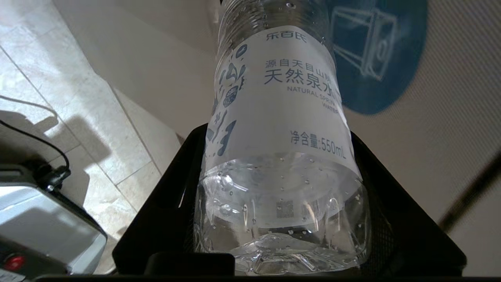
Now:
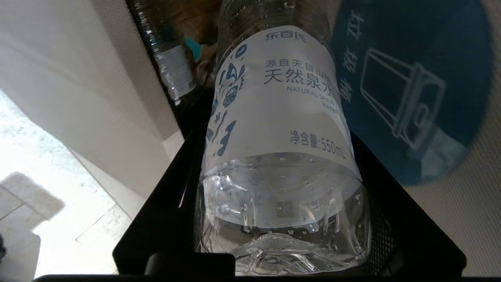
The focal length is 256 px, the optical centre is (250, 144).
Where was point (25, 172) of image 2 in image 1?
[85, 116]
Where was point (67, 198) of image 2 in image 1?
[114, 147]
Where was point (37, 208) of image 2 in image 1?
[90, 150]
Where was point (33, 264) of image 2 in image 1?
[81, 198]
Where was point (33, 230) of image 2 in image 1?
[84, 169]
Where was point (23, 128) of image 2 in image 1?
[87, 79]
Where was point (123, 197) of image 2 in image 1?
[158, 155]
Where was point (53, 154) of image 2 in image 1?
[107, 105]
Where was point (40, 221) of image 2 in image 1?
[91, 163]
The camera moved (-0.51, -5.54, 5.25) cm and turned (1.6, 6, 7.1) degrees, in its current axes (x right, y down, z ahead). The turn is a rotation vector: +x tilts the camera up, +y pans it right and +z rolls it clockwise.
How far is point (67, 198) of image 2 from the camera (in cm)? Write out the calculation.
Match in image 1: (114, 147)
Lens distortion: small
Without the rotation = (114, 147) rotated by (-1.6, -6, -7.1) degrees = (79, 174)
Parallax in y = 174 - 198 = -24 px
Pixels from centre = 174 - 144 = 30 px
Depth = (focal length * move down - pixels from centre * move ahead) / parallax = (256 * (-5.54) - 30 * 5.25) / (-24) = (-1418.24 - 157.5) / (-24) = -1575.74 / (-24) = 65.7 cm
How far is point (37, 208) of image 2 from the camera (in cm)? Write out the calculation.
Match in image 1: (90, 150)
Lens distortion: small
Without the rotation = (90, 150) rotated by (-1.6, -6, -7.1) degrees = (52, 181)
Parallax in y = 181 - 208 = -27 px
Pixels from centre = 181 - 144 = 37 px
Depth = (focal length * move down - pixels from centre * move ahead) / parallax = (256 * (-5.54) - 37 * 5.25) / (-27) = (-1418.24 - 194.25) / (-27) = -1612.49 / (-27) = 59.7 cm
